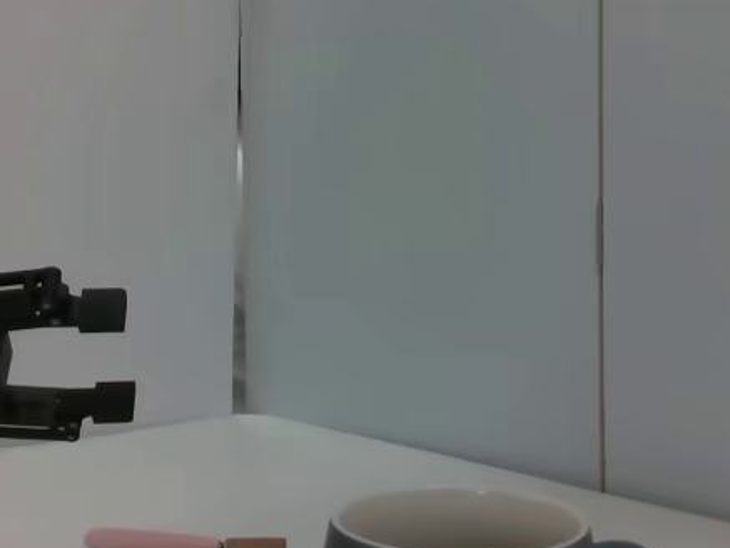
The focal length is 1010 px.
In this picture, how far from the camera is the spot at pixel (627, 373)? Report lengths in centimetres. 71.1 cm.
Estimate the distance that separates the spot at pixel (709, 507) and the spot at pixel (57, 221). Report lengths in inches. 22.2 in.
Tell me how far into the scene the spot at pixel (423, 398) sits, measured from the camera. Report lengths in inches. 33.4 in.
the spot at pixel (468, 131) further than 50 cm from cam Yes.
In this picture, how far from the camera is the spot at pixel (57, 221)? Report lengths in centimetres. 87.3 cm.
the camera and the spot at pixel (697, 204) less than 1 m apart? Yes.
